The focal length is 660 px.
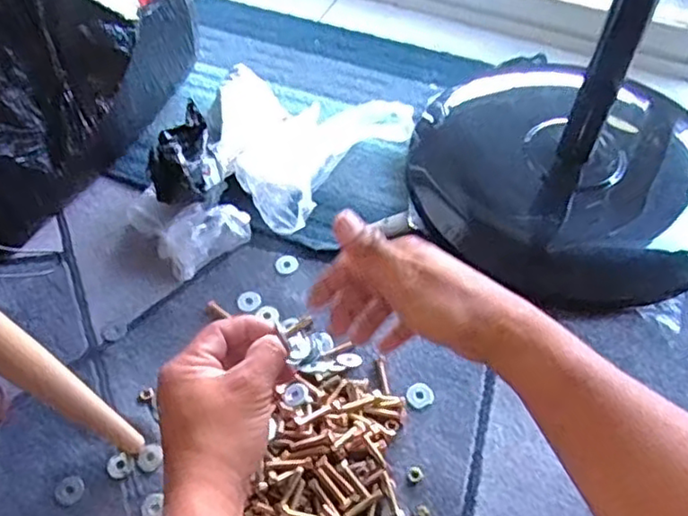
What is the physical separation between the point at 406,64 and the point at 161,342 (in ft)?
1.659

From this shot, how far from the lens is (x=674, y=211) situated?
876 millimetres

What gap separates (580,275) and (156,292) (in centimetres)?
50.1

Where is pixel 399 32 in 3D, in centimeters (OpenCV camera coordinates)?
(8.2, -33.6, 99.8)

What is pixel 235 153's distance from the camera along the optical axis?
0.721m

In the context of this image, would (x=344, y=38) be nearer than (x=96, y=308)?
No

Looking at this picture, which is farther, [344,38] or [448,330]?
[344,38]

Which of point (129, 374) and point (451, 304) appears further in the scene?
point (129, 374)

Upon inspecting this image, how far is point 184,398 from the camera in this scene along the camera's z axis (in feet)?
1.370

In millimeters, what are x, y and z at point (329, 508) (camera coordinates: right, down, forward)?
(-13, 215, 564)

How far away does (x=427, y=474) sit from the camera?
1.954 feet

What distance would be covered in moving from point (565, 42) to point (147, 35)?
539mm

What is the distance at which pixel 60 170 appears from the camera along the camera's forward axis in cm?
58.9

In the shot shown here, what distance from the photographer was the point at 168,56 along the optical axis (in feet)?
2.666

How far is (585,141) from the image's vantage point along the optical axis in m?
0.731

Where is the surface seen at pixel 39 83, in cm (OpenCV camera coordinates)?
(-26.6, -15.2, 56.3)

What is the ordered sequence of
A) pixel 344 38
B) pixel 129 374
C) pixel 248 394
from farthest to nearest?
pixel 344 38 → pixel 129 374 → pixel 248 394

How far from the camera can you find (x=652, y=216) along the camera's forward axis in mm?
915

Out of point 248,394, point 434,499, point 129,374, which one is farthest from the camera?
point 129,374

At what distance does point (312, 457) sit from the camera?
57.5 cm

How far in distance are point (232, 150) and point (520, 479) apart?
1.445ft

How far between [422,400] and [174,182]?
13.35 inches

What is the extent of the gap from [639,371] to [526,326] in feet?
1.013
